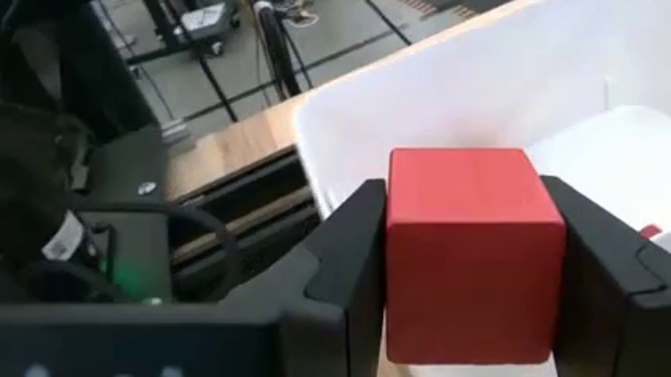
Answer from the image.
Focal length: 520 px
(1) Tell me how wide the red wooden cube is.
(A) 11 millimetres
(B) 7 millimetres
(C) 18 millimetres
(D) 28 millimetres
Solution: D
(2) length the red wooden cube please
(A) 99 millimetres
(B) 40 millimetres
(C) 25 millimetres
(D) 63 millimetres
Solution: B
